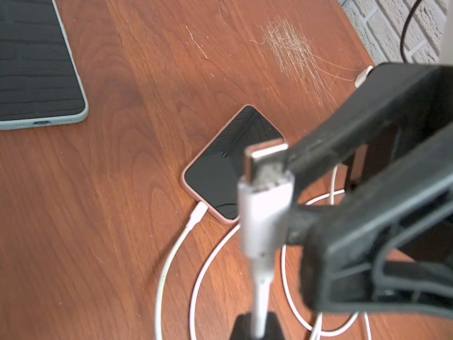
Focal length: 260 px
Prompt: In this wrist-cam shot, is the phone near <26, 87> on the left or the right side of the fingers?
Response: It's left for the phone near <26, 87>.

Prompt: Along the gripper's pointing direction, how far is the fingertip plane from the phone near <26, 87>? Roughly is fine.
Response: Looks like 16 centimeters.

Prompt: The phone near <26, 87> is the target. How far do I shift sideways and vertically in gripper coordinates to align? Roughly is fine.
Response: Shift 20 centimeters to the left and 5 centimeters up.

